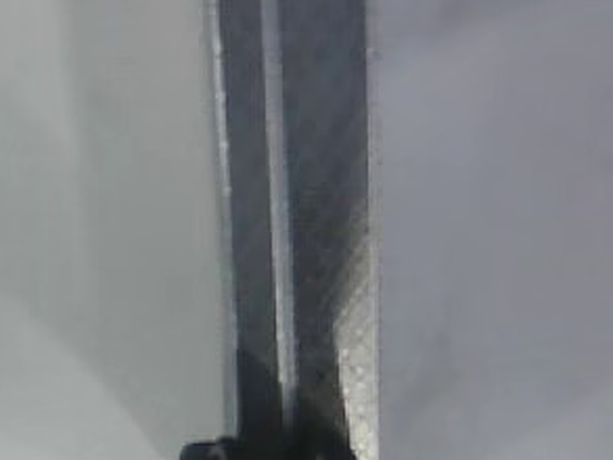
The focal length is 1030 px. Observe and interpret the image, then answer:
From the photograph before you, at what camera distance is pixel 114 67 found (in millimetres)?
108

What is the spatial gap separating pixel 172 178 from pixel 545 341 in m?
0.046

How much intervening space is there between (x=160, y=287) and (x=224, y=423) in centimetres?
2.0

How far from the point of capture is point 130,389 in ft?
0.403

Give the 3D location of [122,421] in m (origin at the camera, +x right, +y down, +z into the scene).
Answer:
(-0.022, 0.023, 0.124)

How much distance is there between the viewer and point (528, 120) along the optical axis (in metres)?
0.110

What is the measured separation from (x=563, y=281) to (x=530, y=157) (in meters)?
0.015

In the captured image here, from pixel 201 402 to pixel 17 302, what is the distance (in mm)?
25

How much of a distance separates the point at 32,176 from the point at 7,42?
15 millimetres

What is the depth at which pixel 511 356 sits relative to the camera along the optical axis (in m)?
0.119

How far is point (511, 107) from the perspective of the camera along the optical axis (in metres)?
0.110

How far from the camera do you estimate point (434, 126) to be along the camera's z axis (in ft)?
0.359

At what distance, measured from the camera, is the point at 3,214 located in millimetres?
115

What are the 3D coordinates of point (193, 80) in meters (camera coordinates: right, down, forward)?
(-0.012, -0.016, 0.108)

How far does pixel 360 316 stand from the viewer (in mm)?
116

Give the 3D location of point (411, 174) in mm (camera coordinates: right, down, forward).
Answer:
(11, -6, 111)

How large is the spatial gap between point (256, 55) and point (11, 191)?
0.105 ft

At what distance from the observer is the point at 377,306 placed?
0.115 metres
